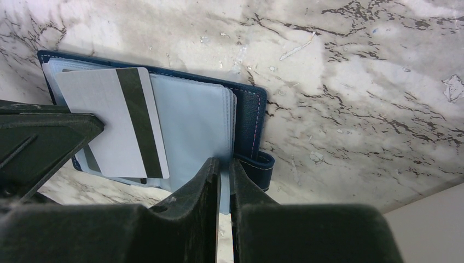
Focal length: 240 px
Q: How far to the side of the end effector does the card holder at <256, 161> lie (cm)?
A: 2.0 cm to the right to line up with the card holder at <256, 161>.
Q: Quick one: depth of the card holder at <256, 161> (cm)?
A: 14.9 cm.
